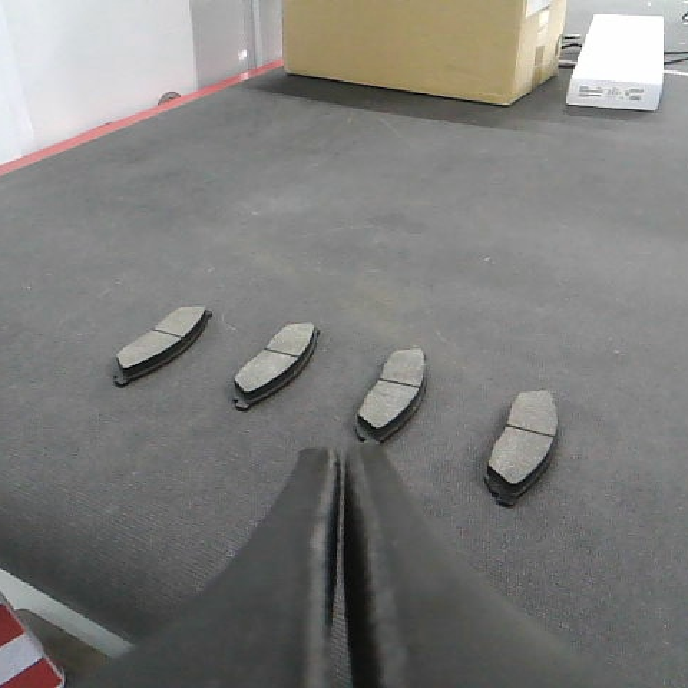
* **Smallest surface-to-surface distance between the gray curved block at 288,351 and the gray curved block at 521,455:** 16 centimetres
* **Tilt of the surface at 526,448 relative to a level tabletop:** 2 deg
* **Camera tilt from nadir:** 55 deg
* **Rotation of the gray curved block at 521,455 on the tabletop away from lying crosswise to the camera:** 64 deg
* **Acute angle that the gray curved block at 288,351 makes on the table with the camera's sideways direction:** 63 deg
